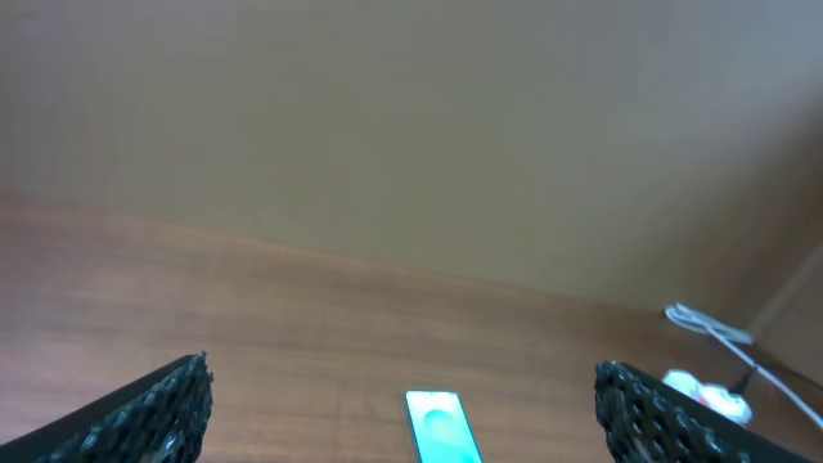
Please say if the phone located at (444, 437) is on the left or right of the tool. Right for the phone located at (444, 437).
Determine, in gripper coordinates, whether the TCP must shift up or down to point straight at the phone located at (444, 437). The gripper should go down.
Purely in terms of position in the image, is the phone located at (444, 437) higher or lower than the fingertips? In the image, the phone located at (444, 437) appears lower than the fingertips.
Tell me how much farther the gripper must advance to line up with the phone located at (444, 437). 0.230 m more.
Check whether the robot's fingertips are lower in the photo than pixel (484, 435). No.
